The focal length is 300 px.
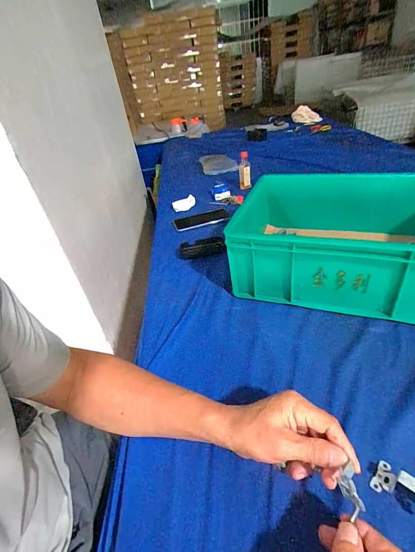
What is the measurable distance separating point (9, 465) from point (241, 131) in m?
1.610

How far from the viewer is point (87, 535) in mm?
381

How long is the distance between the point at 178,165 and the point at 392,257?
4.405 feet

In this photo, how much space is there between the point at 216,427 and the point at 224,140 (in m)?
1.548

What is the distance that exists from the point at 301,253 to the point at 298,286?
0.232 feet

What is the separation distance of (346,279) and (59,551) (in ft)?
1.753

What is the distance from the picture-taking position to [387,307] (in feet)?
1.554

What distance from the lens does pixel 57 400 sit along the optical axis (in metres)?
0.379

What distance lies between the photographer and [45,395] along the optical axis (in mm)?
378

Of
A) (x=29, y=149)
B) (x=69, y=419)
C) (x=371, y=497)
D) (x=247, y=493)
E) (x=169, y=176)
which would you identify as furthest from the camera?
(x=169, y=176)

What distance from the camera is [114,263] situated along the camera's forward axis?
1.279 m

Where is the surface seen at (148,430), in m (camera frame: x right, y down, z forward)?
(-0.073, 0.192, 0.367)

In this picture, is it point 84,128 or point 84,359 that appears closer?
point 84,359

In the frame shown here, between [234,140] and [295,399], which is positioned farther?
[234,140]

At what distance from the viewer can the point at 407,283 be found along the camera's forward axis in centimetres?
43.7

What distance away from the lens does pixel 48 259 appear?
2.722ft

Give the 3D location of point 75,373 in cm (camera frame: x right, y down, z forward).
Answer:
(-17.2, 12.8, 38.5)

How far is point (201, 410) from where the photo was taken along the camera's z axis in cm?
34.2

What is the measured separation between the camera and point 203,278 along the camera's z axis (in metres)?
0.633

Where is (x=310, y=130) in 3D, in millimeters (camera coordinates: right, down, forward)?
(555, -784, 1586)

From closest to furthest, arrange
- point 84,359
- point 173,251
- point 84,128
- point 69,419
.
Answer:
1. point 84,359
2. point 69,419
3. point 173,251
4. point 84,128

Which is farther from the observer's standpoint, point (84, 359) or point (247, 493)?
point (84, 359)

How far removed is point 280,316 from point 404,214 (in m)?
0.375
